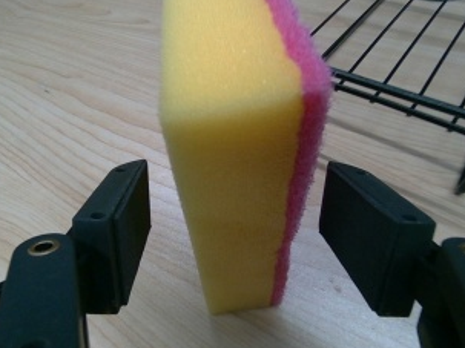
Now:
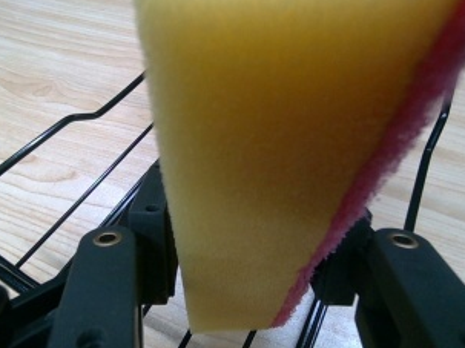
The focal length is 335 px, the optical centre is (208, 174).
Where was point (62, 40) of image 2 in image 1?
out of view
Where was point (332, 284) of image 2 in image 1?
on the gripper
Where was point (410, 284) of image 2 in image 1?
on the gripper
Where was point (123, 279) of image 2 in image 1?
on the gripper
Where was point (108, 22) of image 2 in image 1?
out of view
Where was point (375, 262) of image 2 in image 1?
on the gripper
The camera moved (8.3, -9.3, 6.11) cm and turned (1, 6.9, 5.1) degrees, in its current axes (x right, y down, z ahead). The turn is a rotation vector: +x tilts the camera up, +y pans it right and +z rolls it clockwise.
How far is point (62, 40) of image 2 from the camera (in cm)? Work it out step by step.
Same point in image 1: out of view, so can't triangulate
Depth ≈ 30.3 cm
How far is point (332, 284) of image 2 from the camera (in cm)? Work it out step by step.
Same point in image 1: it moves with the camera, so can't triangulate
Depth ≈ 8.0 cm
